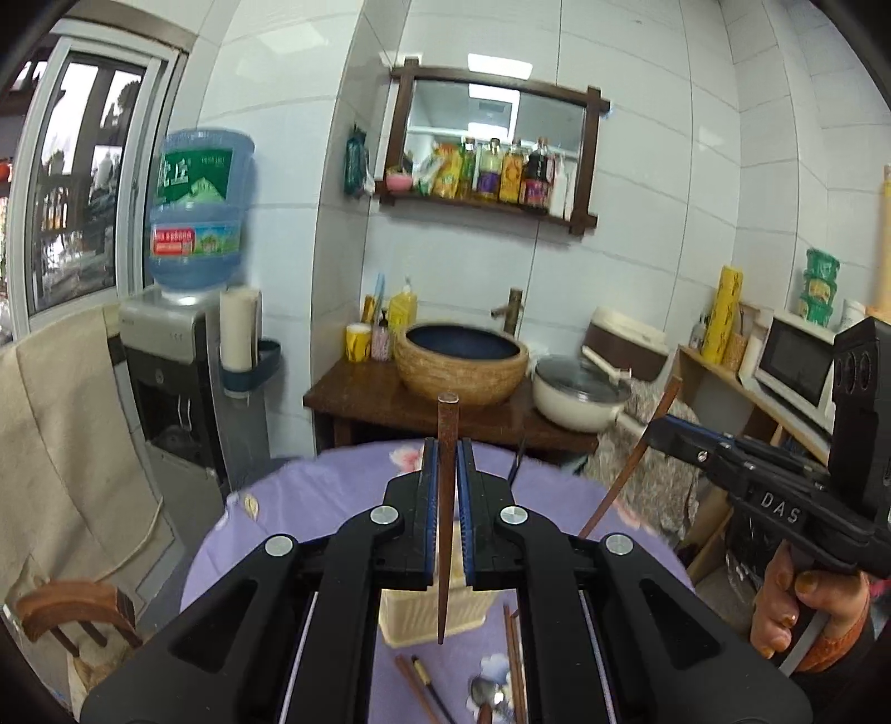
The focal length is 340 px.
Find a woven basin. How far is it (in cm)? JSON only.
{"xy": [461, 362], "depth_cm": 81.8}
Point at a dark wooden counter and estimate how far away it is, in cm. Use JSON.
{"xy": [362, 390], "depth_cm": 92.5}
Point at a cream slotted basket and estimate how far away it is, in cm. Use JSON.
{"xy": [429, 619], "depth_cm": 28.6}
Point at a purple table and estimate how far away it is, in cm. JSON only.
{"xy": [312, 501], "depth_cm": 50.3}
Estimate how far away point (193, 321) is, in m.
0.56
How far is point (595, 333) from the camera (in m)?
1.04
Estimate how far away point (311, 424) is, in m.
0.95
